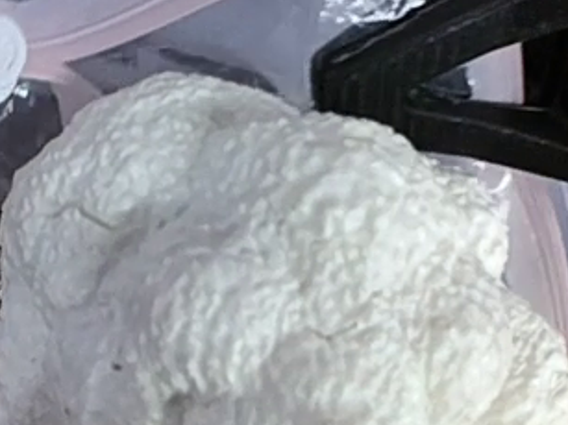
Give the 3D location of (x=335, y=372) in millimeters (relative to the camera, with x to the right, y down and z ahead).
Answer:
(6, 19, 75)

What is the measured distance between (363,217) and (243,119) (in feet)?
0.085

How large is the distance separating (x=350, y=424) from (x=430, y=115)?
6.7cm

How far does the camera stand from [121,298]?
8.2cm

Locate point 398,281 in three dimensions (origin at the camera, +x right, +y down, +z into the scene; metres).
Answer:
(0.015, 0.009, 0.083)

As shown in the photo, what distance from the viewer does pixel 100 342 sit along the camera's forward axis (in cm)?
8.1

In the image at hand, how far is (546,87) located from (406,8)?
0.046 m

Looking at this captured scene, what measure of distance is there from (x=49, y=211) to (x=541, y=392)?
8.2 cm

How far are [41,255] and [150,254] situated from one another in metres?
0.021

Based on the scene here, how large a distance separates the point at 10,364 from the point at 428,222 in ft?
0.224

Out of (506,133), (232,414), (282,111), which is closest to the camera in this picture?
(232,414)

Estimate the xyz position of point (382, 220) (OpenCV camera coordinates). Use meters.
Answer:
(0.013, 0.001, 0.082)

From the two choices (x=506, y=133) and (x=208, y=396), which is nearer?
(x=208, y=396)

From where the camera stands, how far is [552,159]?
13.0cm

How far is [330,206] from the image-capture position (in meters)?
0.082

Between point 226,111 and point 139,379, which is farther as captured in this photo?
point 226,111

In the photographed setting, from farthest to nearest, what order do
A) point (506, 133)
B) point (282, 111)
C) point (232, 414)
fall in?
point (506, 133) > point (282, 111) > point (232, 414)

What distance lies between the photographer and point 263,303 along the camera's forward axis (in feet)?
0.254

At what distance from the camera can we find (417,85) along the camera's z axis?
0.113 metres

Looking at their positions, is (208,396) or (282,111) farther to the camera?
(282,111)

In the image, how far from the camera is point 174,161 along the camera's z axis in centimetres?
9.2

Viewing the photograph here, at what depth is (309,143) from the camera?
0.087 meters

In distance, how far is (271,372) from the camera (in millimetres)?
76
